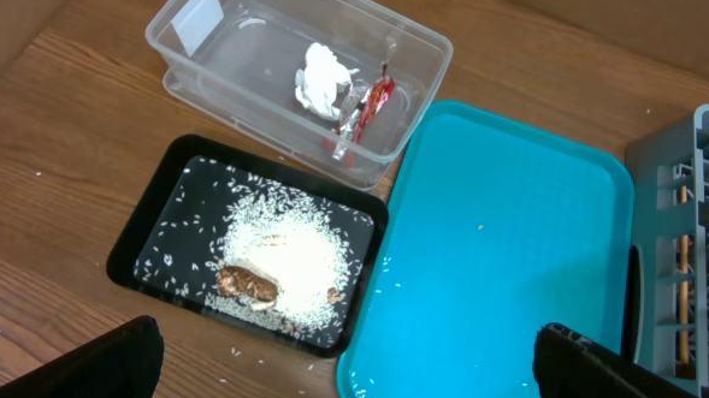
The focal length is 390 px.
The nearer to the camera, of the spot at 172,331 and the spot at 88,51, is the spot at 172,331.
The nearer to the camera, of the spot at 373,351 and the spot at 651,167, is the spot at 373,351.
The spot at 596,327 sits 0.465 m from the camera.
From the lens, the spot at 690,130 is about 0.462 m away.
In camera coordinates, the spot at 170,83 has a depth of 0.506 m.
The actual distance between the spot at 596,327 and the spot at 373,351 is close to 0.270 m.
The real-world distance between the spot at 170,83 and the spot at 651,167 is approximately 0.635 m.
